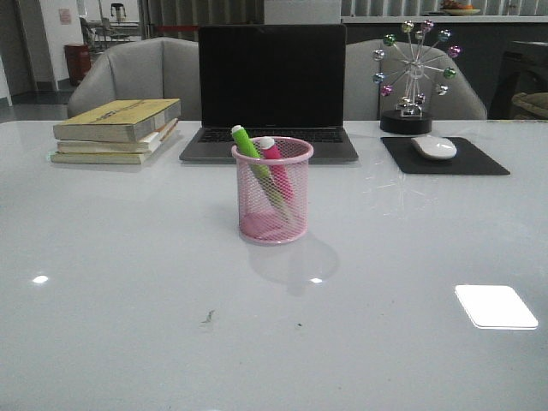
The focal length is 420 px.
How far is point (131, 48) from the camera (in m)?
1.241
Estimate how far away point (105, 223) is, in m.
0.520
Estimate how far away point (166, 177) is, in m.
0.662
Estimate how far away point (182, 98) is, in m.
1.238
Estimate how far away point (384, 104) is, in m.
1.136
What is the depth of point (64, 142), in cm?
71.3
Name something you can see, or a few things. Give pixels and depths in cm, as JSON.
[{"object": "middle white book", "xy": [147, 143], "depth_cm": 71.4}, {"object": "ferris wheel desk ornament", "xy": [413, 62], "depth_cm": 85.5}, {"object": "top yellow book", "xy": [121, 122], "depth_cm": 70.3}, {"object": "black mouse pad", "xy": [412, 158], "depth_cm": 72.2}, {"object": "grey laptop black screen", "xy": [278, 80], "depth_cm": 87.2}, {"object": "white computer mouse", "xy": [432, 147], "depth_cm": 70.7}]
